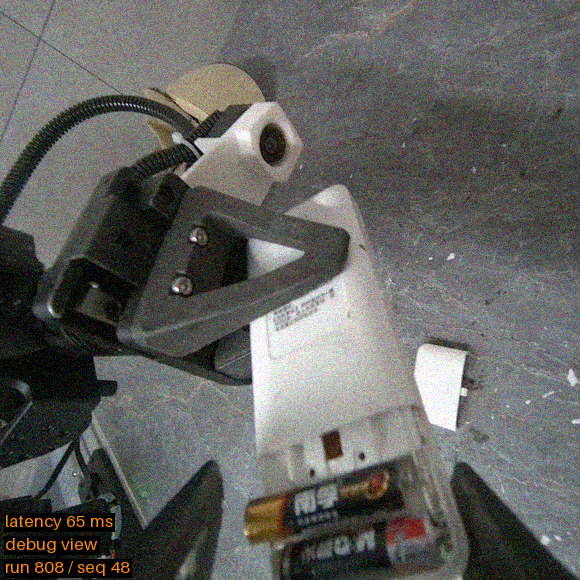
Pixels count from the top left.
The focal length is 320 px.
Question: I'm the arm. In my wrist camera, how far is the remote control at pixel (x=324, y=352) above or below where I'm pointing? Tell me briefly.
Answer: The remote control at pixel (x=324, y=352) is 2.6 cm up.

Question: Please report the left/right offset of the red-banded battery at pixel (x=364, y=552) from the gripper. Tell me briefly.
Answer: 0.7 cm to the right, more or less.

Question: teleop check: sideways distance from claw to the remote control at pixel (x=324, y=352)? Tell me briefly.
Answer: That's 0.3 cm to the left.

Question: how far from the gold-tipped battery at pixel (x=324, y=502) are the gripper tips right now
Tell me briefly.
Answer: About 1.0 cm.

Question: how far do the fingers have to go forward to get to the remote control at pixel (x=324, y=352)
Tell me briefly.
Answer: The remote control at pixel (x=324, y=352): 2.1 cm.

